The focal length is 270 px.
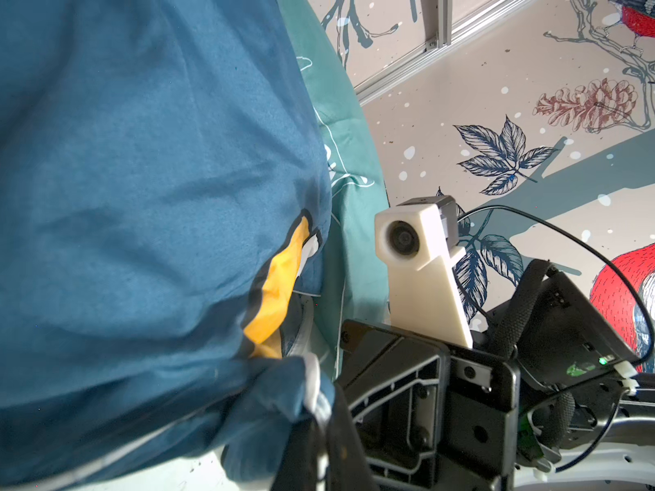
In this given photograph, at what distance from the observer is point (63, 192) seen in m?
0.06

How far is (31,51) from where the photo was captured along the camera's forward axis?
6.1 cm

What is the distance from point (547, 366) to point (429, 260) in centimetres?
10.9

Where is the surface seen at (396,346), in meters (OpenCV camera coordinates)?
(0.035, 0.048, 0.143)

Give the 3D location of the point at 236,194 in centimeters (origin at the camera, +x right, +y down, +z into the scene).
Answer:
(-3.6, -1.9, 10.7)

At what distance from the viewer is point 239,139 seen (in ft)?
0.37

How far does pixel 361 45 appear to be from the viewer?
704 mm

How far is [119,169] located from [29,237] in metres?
0.02

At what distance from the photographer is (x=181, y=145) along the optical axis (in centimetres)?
8.2

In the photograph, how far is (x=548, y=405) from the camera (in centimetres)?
19.0

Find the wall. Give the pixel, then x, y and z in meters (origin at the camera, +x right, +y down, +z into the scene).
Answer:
(522,106), at (0.466, -0.311, 0.667)

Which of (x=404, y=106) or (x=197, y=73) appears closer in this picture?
(x=197, y=73)

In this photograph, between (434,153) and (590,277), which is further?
(434,153)

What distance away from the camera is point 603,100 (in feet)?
1.99

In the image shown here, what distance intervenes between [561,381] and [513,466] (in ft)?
0.23

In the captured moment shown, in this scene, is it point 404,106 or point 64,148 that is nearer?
point 64,148

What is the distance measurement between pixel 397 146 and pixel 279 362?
0.78m

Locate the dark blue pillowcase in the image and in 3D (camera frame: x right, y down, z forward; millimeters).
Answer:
(118, 192), at (-53, -13, 68)

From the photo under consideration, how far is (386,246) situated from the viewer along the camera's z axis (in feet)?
0.49
